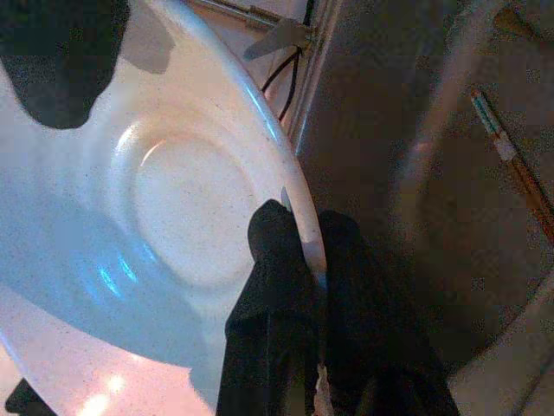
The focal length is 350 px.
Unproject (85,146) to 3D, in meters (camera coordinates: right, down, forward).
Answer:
(-0.083, -0.029, 0.149)

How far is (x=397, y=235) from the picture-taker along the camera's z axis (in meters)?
0.388

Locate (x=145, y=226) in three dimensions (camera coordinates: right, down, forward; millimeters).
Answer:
(-62, 6, 162)

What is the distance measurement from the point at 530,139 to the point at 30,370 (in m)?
0.387

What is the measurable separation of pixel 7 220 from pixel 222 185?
106 millimetres

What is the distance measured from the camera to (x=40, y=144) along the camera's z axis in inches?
5.81

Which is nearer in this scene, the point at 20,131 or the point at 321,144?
the point at 20,131

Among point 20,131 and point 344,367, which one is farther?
point 20,131

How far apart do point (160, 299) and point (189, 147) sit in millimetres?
76

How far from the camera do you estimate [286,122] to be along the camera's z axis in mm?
470

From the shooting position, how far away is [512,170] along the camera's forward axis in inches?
12.29

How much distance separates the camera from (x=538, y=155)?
0.292 m

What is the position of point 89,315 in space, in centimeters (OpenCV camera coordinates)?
(-9.1, 4.9, 16.7)

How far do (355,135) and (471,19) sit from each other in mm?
175

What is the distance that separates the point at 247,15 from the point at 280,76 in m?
0.086

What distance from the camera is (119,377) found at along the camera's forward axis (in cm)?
16.2

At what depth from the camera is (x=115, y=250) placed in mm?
168

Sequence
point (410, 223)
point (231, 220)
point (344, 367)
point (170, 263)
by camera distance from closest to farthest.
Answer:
point (344, 367), point (231, 220), point (170, 263), point (410, 223)

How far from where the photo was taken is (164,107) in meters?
0.124

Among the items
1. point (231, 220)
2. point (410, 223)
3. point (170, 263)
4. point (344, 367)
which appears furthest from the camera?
point (410, 223)

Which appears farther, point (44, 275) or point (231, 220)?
point (44, 275)

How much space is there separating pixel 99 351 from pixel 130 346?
0.015 metres

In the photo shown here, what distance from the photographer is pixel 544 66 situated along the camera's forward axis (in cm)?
30.9
